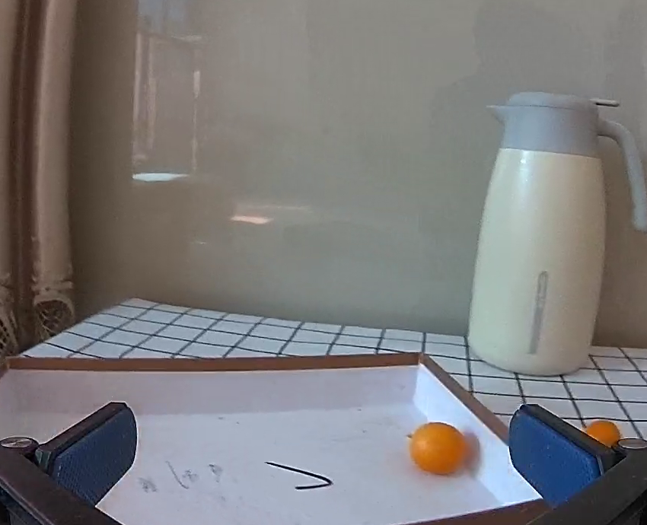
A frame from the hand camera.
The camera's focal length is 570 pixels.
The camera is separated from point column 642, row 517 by 0.08 meters.
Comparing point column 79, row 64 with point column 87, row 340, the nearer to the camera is point column 87, row 340.
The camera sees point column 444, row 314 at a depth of 0.67 meters.
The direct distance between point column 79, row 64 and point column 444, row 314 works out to 0.60 meters.
